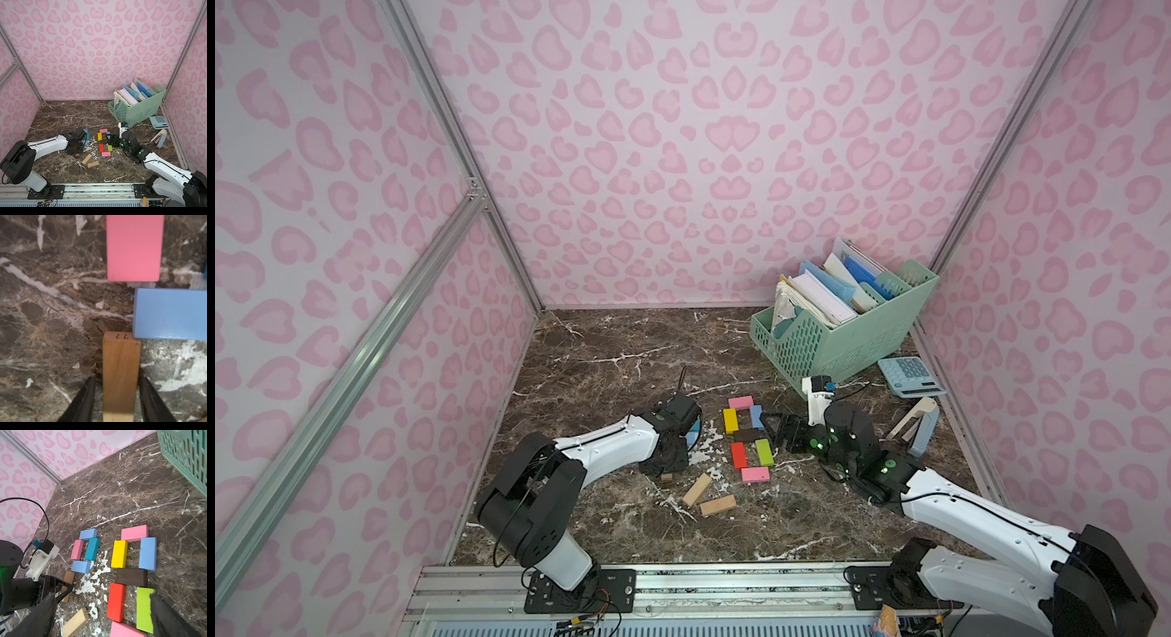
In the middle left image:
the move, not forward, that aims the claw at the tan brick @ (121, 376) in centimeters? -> 0.3 to the right, then 1.8 up
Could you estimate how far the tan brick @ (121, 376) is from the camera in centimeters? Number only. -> 8.0
